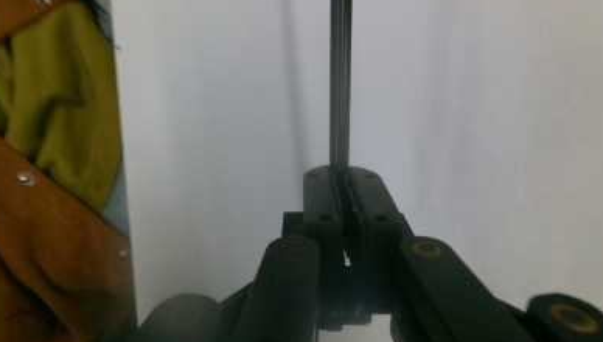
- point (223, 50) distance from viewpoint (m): 0.19
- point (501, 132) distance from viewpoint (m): 0.17
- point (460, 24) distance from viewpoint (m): 0.17
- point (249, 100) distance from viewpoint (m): 0.19
